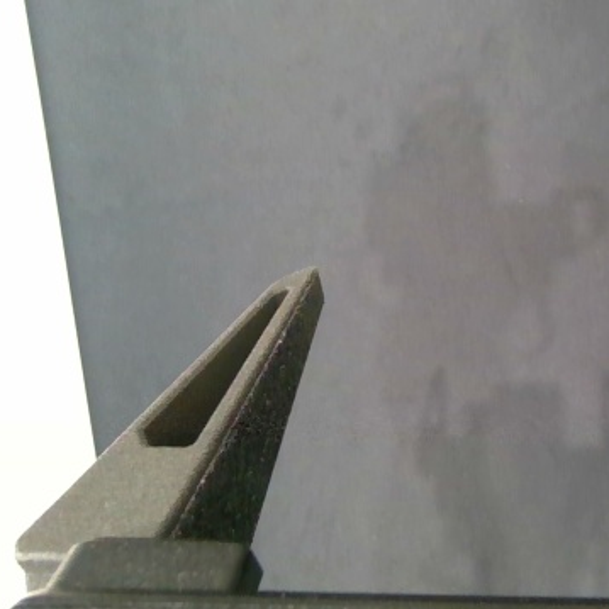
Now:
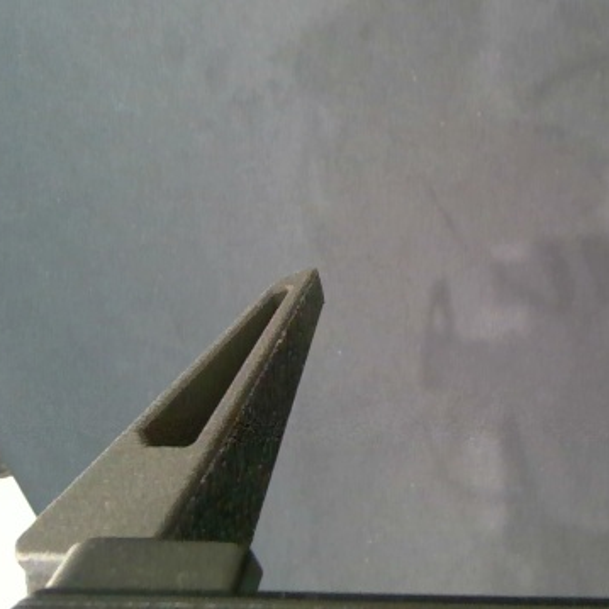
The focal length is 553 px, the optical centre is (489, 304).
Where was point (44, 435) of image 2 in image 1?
[131, 372]
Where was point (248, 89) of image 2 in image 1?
[385, 146]
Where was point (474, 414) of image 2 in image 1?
[495, 425]
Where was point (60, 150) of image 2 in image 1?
[228, 156]
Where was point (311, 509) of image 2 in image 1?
[339, 482]
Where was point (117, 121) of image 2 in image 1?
[280, 146]
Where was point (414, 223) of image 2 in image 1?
[483, 267]
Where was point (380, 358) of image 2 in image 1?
[431, 365]
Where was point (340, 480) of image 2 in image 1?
[371, 461]
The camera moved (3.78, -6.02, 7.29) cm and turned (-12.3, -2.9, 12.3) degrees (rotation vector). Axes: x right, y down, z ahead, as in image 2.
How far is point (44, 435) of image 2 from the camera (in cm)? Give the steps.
In image 1: (131, 372)
Lens distortion: too large to triangulate
Depth by eye ≈ 30.5 cm
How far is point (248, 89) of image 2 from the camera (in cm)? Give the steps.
In image 1: (385, 146)
Lens distortion: small
Corrected for the turn = (385, 146) rotated by (12.3, 2.9, -12.3) degrees = (359, 36)
Parallax in x = 359 − 248 = 111 px
Pixels from centre = 359 − 489 = -130 px
Depth = (focal length × move right − pixels from centre × move ahead) / parallax = (553 × 3.78 − (-130) × 7.29) / 111 = (2090.34 − (-947.7)) / 111 = 3038.04 / 111 = 27.4 cm
